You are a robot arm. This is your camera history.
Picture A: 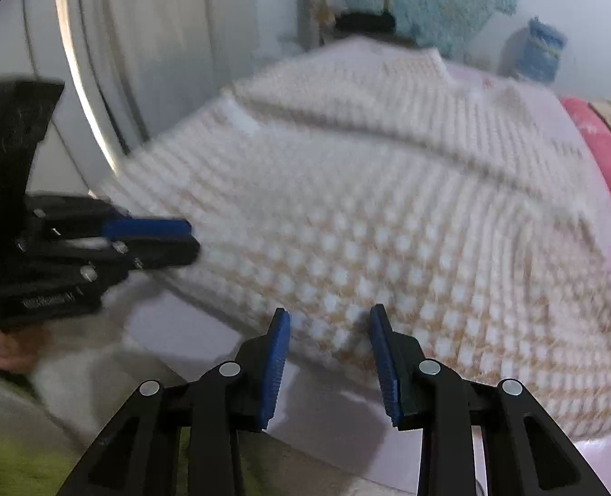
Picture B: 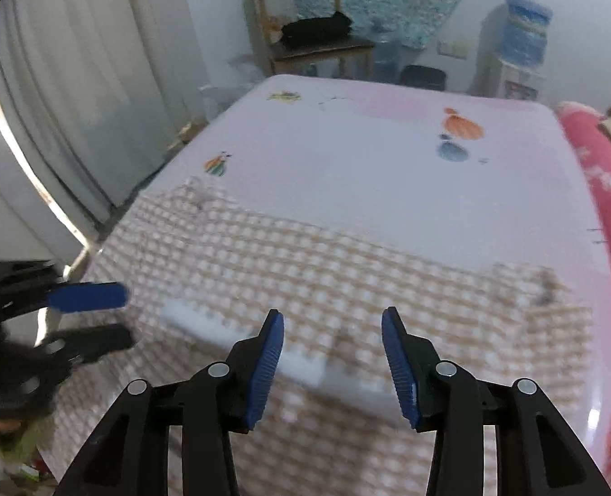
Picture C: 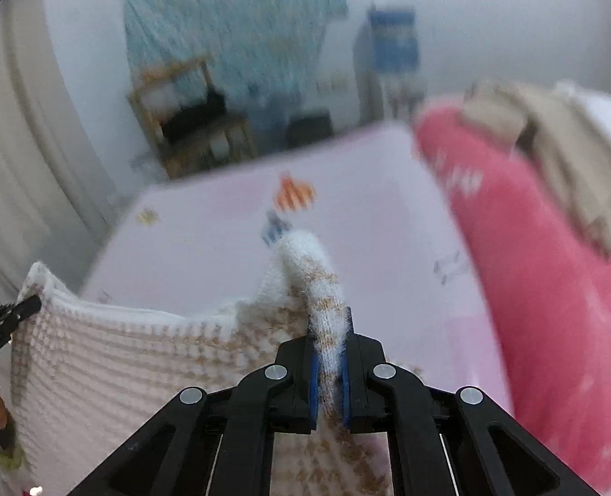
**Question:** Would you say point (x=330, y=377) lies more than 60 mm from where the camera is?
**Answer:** yes

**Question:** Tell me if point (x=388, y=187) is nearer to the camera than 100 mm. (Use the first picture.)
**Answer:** no

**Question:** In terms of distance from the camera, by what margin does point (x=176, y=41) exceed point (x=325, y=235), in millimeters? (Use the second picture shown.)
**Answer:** 786 mm

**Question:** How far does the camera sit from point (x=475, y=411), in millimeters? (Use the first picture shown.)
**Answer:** 58 mm

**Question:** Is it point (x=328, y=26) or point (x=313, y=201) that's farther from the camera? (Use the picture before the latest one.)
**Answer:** point (x=328, y=26)

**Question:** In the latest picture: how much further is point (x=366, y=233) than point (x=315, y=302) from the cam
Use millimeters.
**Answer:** 171 mm

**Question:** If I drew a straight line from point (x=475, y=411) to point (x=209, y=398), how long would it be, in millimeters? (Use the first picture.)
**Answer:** 75 mm

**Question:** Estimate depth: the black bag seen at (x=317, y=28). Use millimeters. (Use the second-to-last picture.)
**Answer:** 864 mm

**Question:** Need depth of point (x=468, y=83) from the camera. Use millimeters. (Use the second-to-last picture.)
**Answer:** 1215 mm

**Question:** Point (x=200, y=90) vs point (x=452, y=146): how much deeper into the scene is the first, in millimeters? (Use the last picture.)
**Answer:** 1051 mm

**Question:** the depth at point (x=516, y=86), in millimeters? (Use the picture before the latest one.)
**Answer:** 929 mm

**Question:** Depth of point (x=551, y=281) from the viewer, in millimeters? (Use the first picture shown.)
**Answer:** 119 mm

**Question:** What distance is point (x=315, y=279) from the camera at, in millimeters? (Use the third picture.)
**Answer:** 110 mm

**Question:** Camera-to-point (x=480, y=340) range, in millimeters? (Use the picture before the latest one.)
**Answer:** 132 mm

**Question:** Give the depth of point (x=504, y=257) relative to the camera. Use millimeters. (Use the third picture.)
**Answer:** 195 mm

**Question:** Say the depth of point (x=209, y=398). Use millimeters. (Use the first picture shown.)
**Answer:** 66 mm

